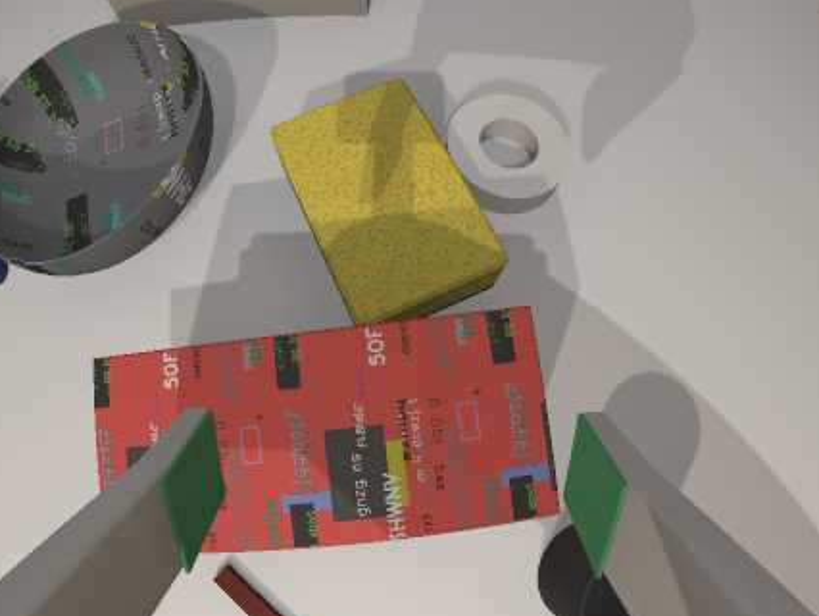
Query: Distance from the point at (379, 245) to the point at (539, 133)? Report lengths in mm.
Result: 113 millimeters
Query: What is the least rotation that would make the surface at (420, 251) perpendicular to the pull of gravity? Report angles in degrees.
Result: 0 degrees
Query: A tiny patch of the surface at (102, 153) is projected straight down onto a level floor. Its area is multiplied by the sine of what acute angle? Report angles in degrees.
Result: 90 degrees
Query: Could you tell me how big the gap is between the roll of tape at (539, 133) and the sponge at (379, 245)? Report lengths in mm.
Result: 6 millimeters
